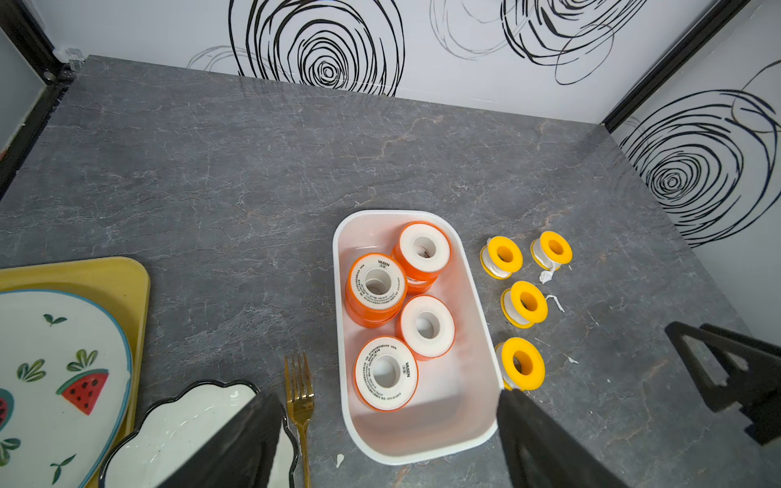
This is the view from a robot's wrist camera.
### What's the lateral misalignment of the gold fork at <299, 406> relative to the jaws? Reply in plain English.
It comes to 9.1 centimetres to the left.

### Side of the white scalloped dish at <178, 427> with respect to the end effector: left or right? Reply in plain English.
The white scalloped dish at <178, 427>? left.

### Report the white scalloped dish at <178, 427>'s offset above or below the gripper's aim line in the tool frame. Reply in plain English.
It's 15.8 centimetres down in the gripper's frame.

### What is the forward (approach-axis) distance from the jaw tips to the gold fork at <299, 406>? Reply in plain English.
11.9 centimetres ahead.

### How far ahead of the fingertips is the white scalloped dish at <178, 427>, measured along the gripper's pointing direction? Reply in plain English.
Around 8.8 centimetres forward.

